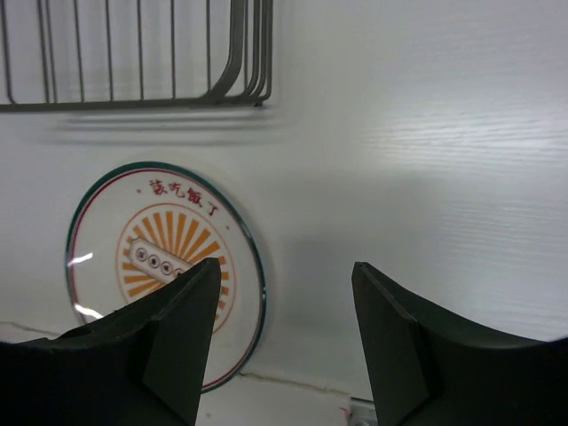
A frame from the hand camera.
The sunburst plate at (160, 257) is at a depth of 30.5 cm.
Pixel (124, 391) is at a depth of 6.3 cm.
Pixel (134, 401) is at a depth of 6.7 cm.
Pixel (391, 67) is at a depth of 23.1 cm.
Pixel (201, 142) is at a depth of 28.3 cm.
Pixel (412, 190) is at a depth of 23.7 cm.
